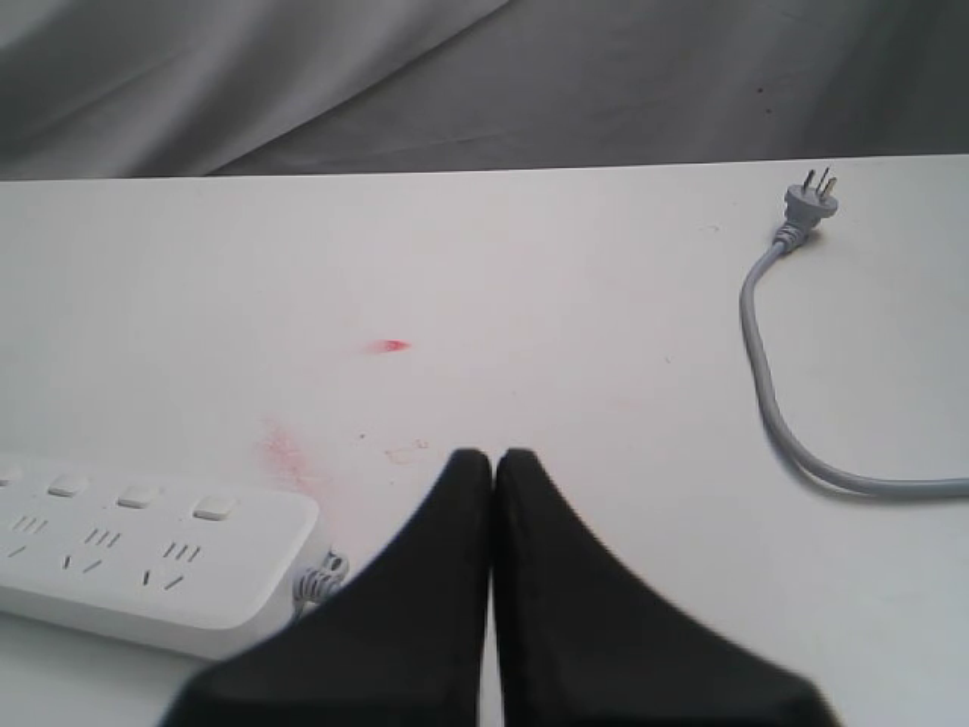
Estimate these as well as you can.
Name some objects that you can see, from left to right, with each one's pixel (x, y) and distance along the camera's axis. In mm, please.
- white power strip: [206, 570], 306 mm
- gray power plug cable: [315, 585], 309 mm
- gray power plug cable: [807, 205], 508 mm

